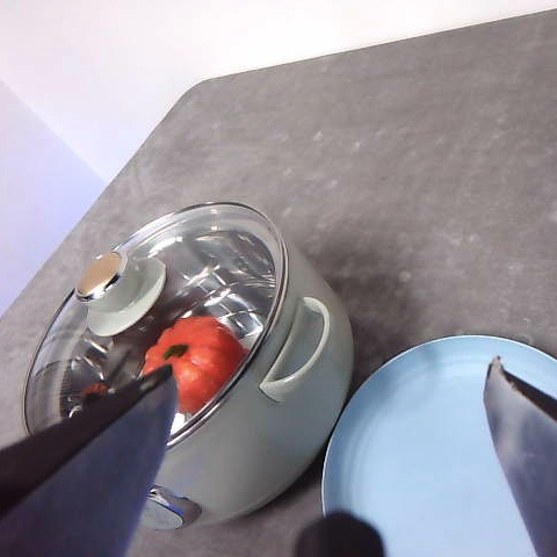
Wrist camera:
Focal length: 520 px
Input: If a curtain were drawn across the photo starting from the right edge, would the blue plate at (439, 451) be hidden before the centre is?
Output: yes
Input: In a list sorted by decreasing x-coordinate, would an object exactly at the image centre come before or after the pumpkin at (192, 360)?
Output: before
